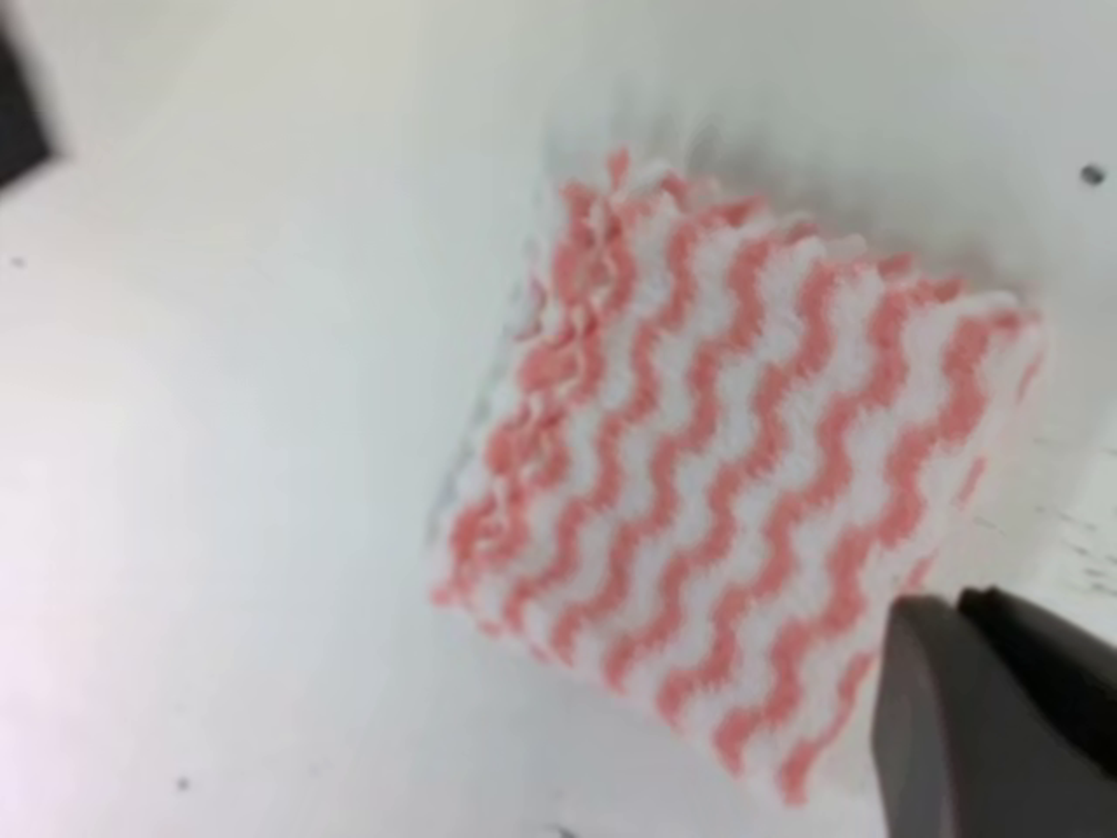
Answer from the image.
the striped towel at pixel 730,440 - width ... 4.2 inches
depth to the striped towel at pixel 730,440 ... 9.1 inches
